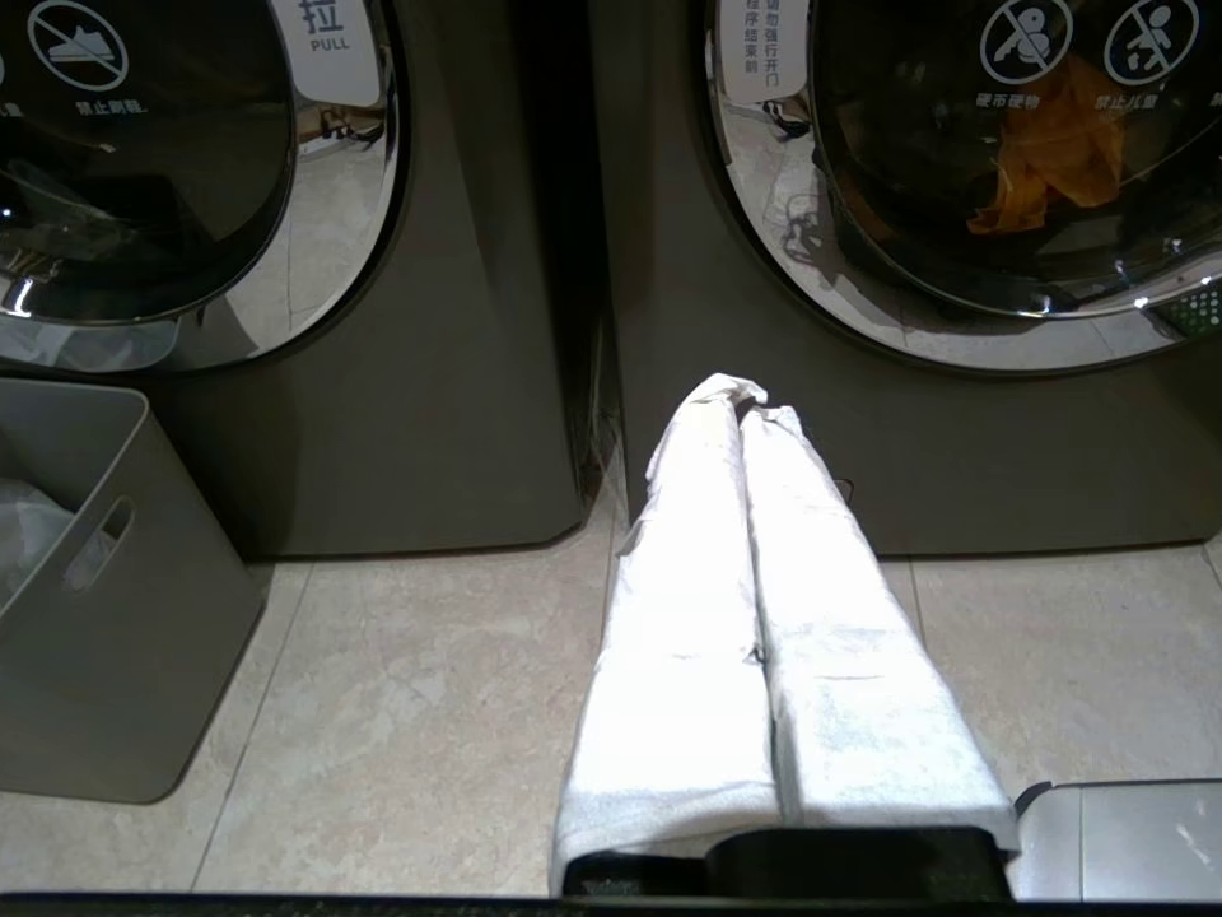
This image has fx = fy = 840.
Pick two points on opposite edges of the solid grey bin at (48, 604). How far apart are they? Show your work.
Actual span ≈ 36.9 cm
Edges: (39, 792), (59, 384)
Apparent span = sqrt((59 - 39)^2 + (792 - 384)^2) = 408 px
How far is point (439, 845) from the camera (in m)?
0.755
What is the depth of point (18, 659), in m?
0.581
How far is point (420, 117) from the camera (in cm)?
57.0
